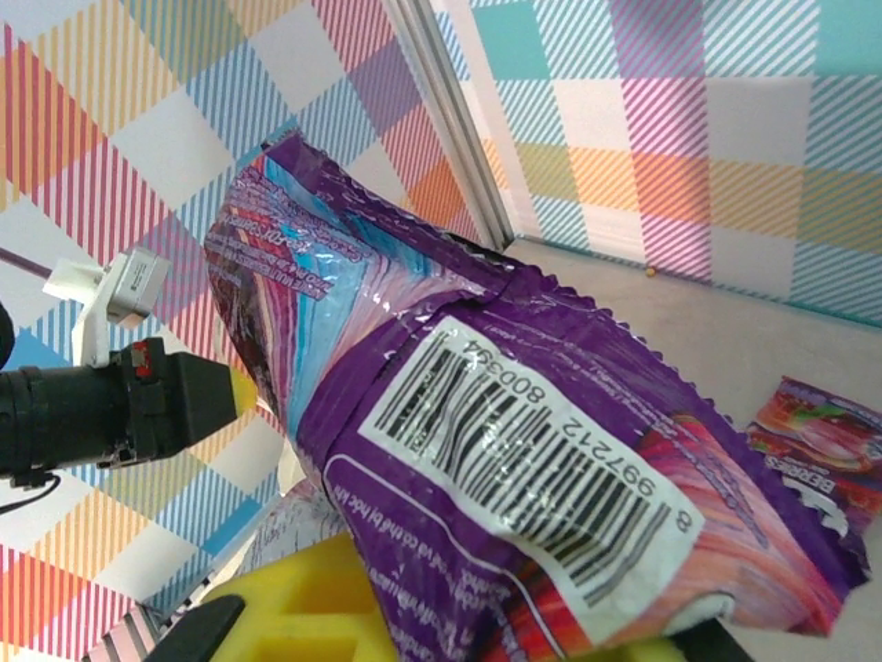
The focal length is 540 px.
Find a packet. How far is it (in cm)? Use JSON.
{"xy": [543, 495], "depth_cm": 5.6}
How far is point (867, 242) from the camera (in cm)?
50.8
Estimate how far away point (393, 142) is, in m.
0.720
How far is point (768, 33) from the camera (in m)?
0.442
